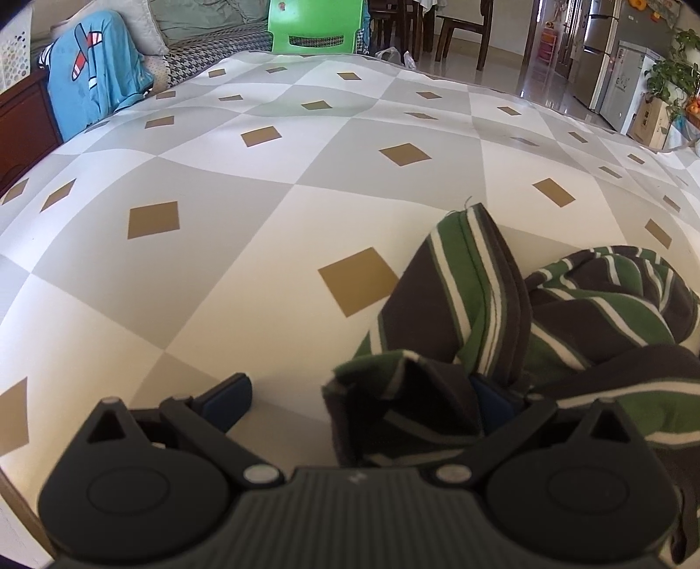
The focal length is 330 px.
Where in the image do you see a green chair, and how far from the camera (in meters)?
(316, 24), 0.640 meters

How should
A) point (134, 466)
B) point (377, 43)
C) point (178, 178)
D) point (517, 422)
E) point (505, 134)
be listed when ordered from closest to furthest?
point (134, 466), point (517, 422), point (178, 178), point (505, 134), point (377, 43)

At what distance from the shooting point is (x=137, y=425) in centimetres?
6.9

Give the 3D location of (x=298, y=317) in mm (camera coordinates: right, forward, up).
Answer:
(-33, 183, -9)

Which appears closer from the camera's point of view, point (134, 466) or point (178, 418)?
point (134, 466)

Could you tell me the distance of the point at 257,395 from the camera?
14.9cm

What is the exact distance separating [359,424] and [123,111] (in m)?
0.67

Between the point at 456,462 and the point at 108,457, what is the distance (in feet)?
0.26

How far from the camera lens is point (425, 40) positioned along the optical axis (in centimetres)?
212.6

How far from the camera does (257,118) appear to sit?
15.20 inches

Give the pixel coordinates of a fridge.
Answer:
(613,52)

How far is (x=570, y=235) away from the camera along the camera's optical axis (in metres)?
0.25

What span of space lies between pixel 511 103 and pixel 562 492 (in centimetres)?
77.4

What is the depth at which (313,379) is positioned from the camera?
0.16 m

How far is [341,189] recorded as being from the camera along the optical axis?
10.61 inches

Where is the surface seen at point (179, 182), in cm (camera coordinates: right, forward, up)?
(-16.5, 25.5, 11.1)

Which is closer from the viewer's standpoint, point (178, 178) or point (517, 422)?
point (517, 422)

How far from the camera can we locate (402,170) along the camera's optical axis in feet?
0.97

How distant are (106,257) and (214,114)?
31.9 centimetres
